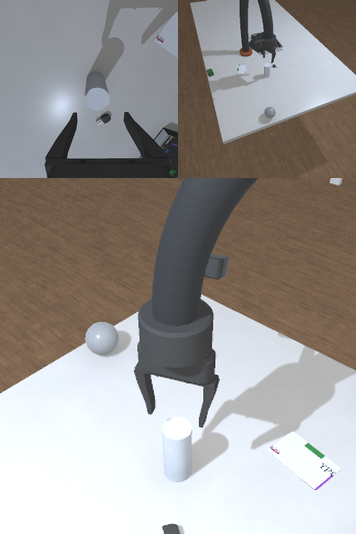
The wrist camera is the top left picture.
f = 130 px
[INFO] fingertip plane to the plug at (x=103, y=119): 0.11 m
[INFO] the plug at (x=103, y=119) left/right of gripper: Right
